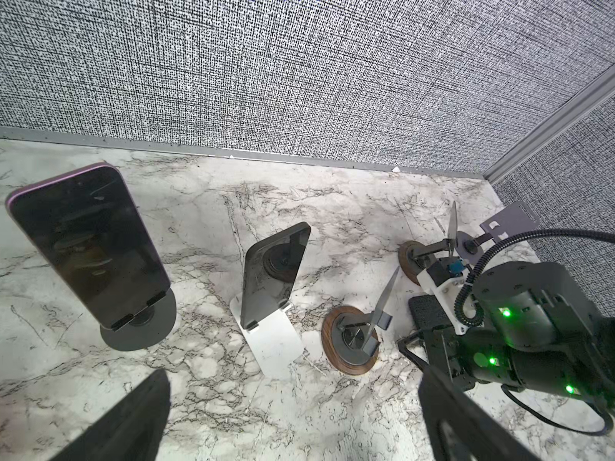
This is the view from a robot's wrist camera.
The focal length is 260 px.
Question: how much behind pixel [142, 130] is pixel [467, 146]
Answer: 0.277 m

Question: I need to know if pixel [315, 89] is closer than 0.25 m to the camera. (Y/N)
Answer: N

Question: What is the true 3D distance from pixel [467, 146] to pixel [499, 206]?
Answer: 0.182 m

Question: What's the depth to pixel [15, 426]?
Answer: 0.229 m

Question: Identify whichever of pixel [499, 206] and pixel [516, 216] lies farther from the camera.
Answer: pixel [499, 206]

Question: How far is pixel [239, 241] from where the picture was taken?
Answer: 0.410 m

